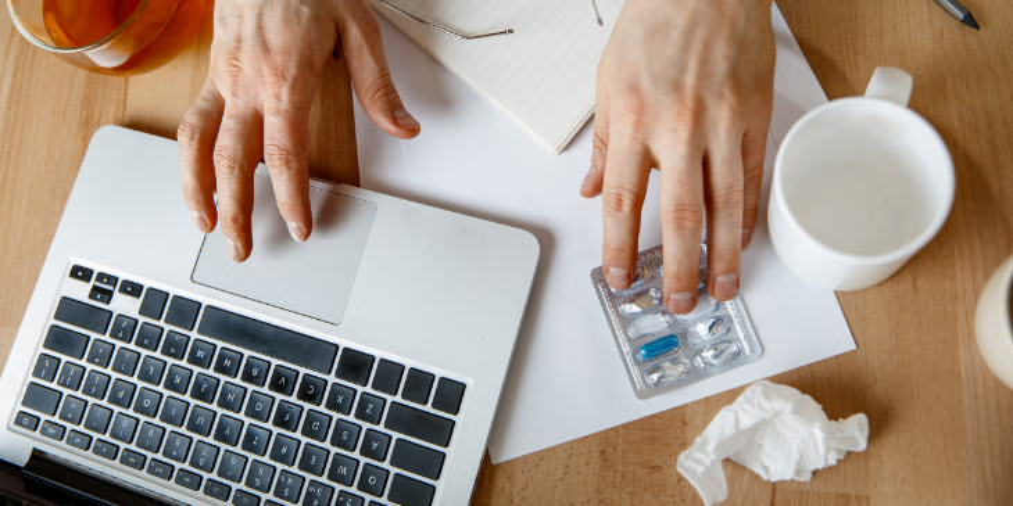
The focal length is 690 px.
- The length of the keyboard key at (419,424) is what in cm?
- approximately 3.7 cm
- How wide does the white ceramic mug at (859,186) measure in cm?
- approximately 9.3 cm
